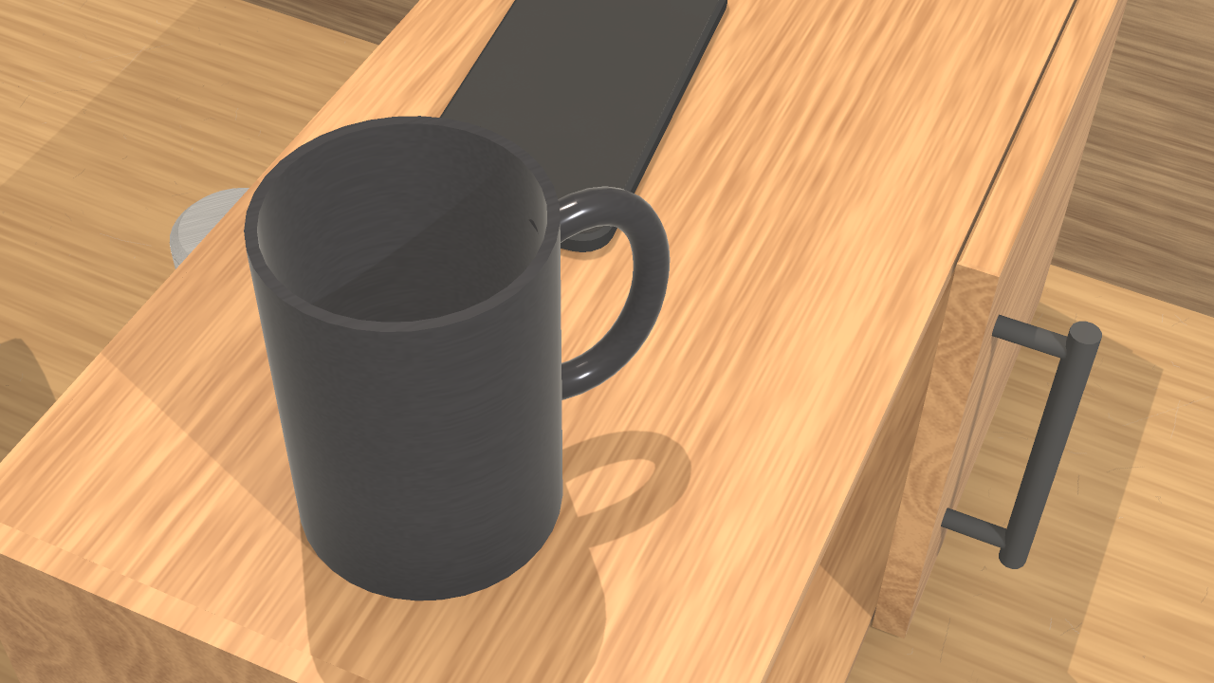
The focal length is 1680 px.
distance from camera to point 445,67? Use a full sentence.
The estimated depth of point 445,67 from the camera is 60.3 cm.
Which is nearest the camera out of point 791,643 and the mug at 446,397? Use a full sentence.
Between point 791,643 and the mug at 446,397, the one closer to the camera is the mug at 446,397.
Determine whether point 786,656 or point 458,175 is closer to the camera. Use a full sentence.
Weighing point 786,656 against point 458,175 for camera distance, the nearer is point 458,175.
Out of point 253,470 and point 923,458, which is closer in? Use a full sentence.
The nearer to the camera, of point 253,470 and point 923,458, is point 253,470.
